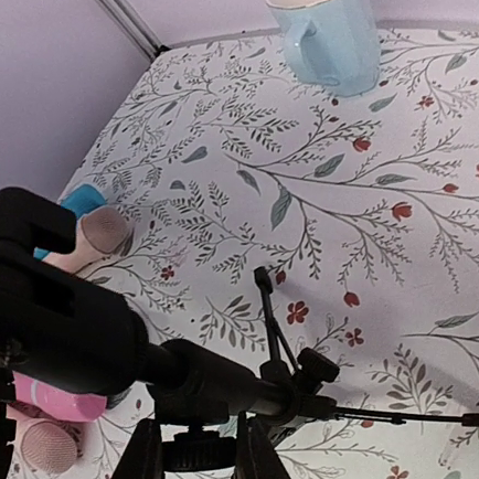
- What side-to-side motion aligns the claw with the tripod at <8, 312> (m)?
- left: 0.035 metres
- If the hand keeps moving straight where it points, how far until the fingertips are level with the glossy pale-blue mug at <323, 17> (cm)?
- 21.8 centimetres
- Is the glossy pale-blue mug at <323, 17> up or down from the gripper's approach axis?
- up
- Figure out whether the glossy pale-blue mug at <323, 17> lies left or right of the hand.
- right
